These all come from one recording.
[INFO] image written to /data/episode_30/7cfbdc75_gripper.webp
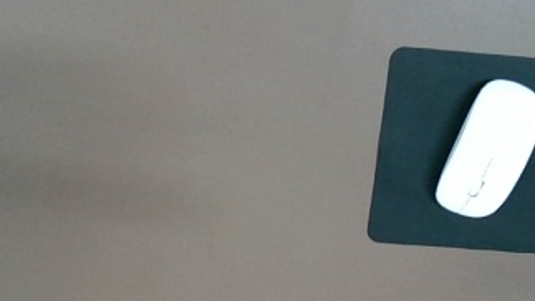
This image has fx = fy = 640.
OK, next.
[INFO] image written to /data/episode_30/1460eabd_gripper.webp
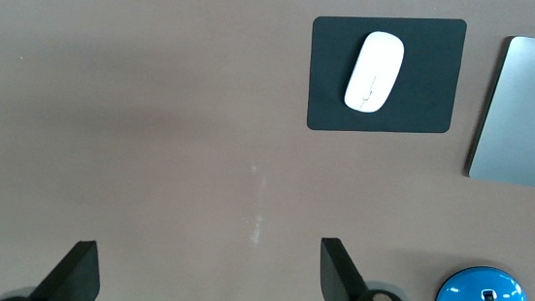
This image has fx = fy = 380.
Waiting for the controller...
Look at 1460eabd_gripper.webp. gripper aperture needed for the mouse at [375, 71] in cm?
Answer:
5.9
